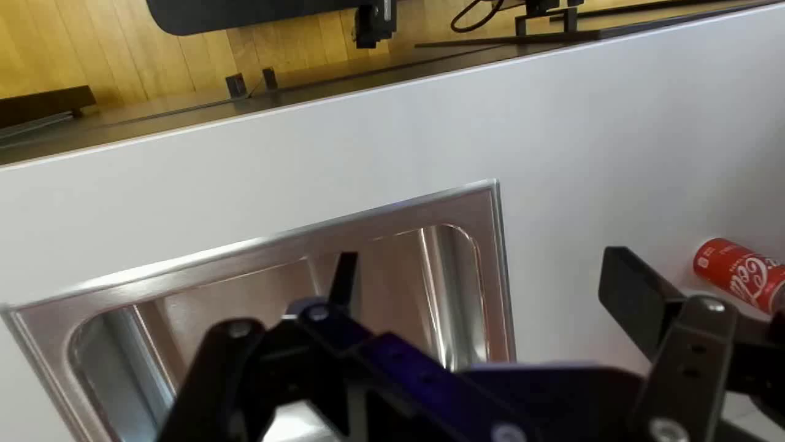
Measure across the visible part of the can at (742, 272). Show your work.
Physical size ~ 5.6 cm
Edge pixels: (731, 294), (753, 251)
Size in the image = sqrt((753 - 731)**2 + (294 - 251)**2) = 48 px
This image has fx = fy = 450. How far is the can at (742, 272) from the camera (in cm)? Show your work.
Distance from the camera = focal length * physical size / size in the image = 450 * 5.6 / 48 = 52.5 cm
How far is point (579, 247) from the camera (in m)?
0.53
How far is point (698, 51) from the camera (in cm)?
47.6
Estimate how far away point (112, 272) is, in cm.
42.1
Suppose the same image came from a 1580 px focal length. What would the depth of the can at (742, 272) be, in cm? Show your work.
Distance from the camera = focal length * physical size / size in the image = 1580 * 5.6 / 48 = 184.3 cm
